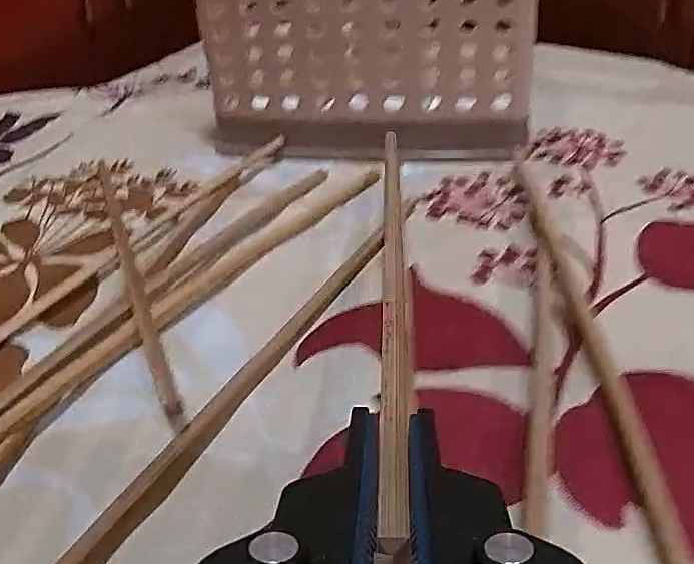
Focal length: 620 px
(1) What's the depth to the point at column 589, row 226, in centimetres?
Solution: 26.7cm, roughly.
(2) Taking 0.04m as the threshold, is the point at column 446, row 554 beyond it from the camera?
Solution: yep
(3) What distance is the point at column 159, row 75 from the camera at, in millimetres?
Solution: It's roughly 588mm from the lens.
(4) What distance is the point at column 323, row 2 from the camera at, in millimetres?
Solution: It's 287mm away.
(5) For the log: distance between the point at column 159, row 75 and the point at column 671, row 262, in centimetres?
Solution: I get 52.2cm.
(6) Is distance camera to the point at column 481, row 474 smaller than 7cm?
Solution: nope
